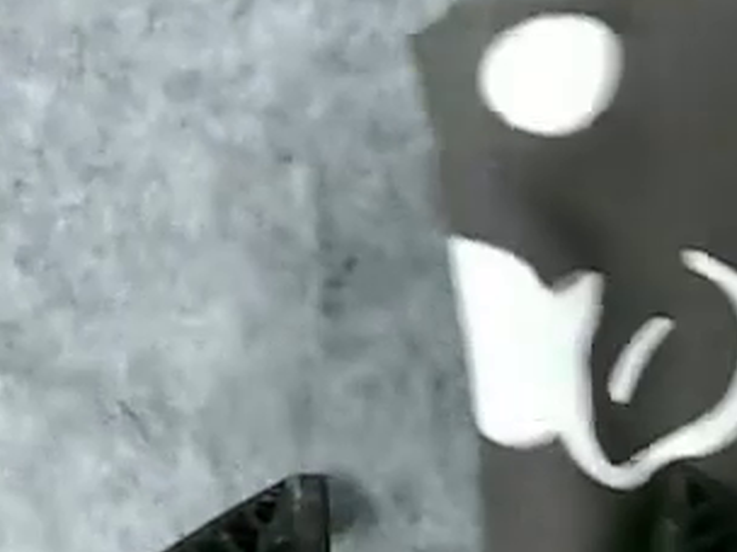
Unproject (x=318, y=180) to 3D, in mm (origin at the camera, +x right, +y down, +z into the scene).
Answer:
(-5, -10, 114)

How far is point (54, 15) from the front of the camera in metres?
0.11

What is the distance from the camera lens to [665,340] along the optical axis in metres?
0.12

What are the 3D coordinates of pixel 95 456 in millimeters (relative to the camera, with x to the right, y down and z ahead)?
(-30, 20, 120)

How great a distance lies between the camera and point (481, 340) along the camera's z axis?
0.12m

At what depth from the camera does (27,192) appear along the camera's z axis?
0.11 m

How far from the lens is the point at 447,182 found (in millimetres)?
115

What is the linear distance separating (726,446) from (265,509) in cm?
5.2

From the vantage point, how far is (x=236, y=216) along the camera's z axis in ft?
0.38

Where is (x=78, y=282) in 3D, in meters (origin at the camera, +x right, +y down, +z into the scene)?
(-0.030, 0.001, 0.116)

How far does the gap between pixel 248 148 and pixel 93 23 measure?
1.9cm

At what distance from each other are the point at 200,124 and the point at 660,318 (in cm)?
5.4

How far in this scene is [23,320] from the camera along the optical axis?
0.12 metres

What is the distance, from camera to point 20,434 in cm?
11.9

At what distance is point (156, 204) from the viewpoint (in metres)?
0.12

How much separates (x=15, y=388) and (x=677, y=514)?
71mm

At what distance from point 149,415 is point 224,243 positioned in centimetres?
2.1
